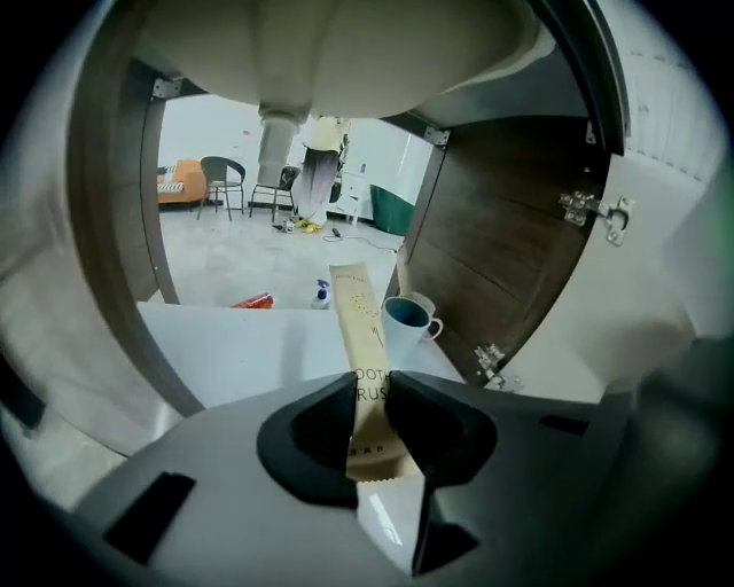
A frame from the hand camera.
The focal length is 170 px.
small spray bottle position in the image ... (321, 295)
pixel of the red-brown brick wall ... Can't see any red-brown brick wall
est. distance the red tube at (255, 302) to the spot at pixel (226, 252) ... 28 in
d(the spot at pixel (297, 227), the spot at pixel (233, 253)) ... 36 in
